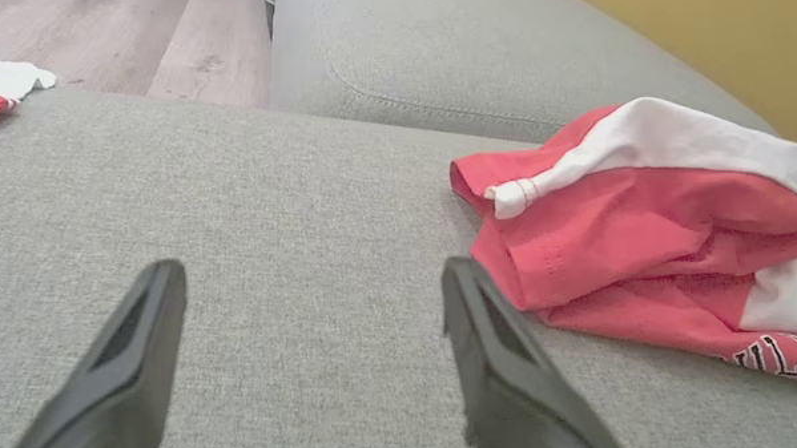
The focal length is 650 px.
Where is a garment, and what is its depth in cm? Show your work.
Position in the image: (683, 251)
Endpoints: (662, 344), (719, 117)
Span in the image = sqrt((719 - 662)**2 + (344 - 117)**2) = 234 px
Real span ~ 9.7 cm
Depth = focal length * real span / span in the image = 650 * 9.7 / 234 = 26.9 cm
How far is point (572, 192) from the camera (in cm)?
27.1
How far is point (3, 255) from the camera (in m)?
0.257
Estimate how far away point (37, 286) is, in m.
0.245
